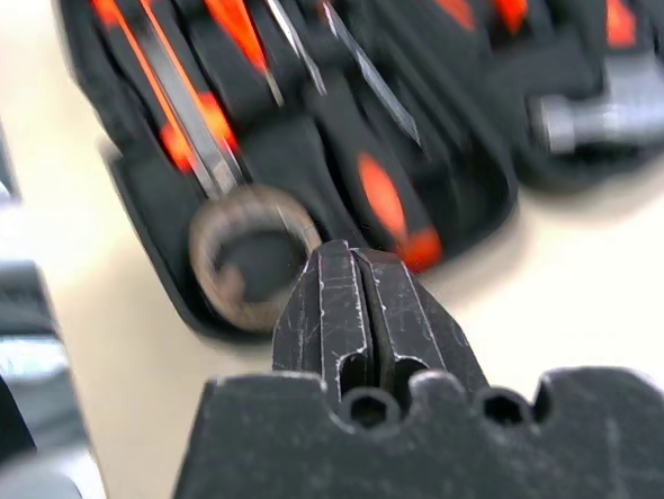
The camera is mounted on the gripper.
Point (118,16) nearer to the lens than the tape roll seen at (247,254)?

no

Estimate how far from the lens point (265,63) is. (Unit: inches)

8.2

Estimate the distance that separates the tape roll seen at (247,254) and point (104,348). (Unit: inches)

2.8

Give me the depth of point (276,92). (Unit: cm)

20.6

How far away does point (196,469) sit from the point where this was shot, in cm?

4.4

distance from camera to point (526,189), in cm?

19.9

